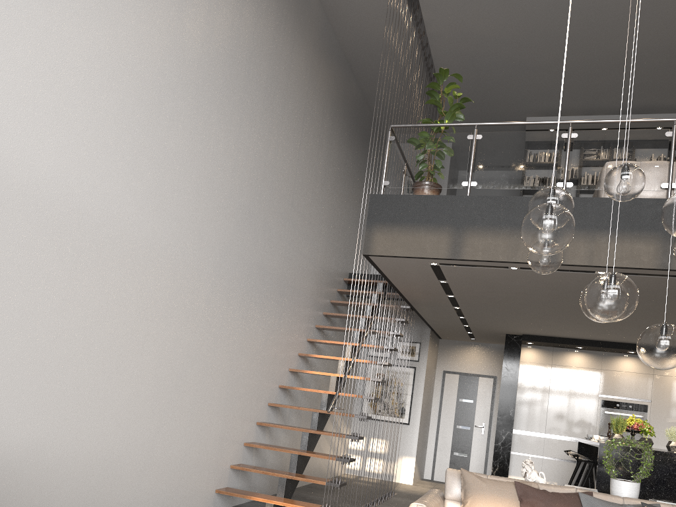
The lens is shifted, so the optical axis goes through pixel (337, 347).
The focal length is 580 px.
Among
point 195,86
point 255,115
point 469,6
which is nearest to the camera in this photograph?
point 195,86

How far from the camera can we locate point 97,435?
157 inches

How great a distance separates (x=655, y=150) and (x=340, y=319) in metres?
4.97

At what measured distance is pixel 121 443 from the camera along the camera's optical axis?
4.25 m

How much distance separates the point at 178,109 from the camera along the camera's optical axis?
451cm

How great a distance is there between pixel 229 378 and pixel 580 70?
6.14 m

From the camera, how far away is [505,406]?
918 cm

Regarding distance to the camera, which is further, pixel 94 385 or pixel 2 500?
pixel 94 385

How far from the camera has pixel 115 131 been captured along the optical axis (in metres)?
3.87

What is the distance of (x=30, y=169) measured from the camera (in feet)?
10.7

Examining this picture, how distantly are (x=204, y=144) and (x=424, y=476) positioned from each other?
7698 millimetres

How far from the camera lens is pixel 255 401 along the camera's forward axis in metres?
6.33

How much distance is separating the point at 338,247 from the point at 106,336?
498cm

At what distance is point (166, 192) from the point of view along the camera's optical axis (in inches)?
176

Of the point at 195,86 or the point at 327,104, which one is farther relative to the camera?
the point at 327,104

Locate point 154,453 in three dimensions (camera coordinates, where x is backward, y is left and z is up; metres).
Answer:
(-4.65, 1.47, -0.85)

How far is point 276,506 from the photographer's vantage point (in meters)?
5.55

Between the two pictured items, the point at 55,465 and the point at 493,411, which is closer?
the point at 55,465

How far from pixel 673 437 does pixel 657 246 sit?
239 cm

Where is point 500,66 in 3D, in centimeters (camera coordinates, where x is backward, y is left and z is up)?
(-776, -219, 378)

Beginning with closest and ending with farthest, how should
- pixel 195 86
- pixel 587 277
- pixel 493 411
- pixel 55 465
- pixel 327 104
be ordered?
pixel 55 465
pixel 195 86
pixel 587 277
pixel 327 104
pixel 493 411

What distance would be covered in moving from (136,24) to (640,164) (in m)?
4.15

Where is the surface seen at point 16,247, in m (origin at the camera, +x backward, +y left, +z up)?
(-3.22, 1.79, 0.56)
